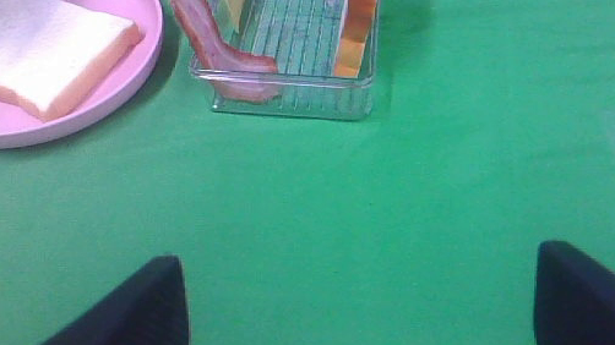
In a horizontally flipped print of this photo, which half, left or right, should you tell a friend to check for the bacon strip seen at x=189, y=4?
A. right
B. left
Answer:
A.
If x were measured rightward from the left edge, which of the bacon strip and the image centre would have the higher x, the object or the centre?
A. the object
B. the centre
Answer:
B.
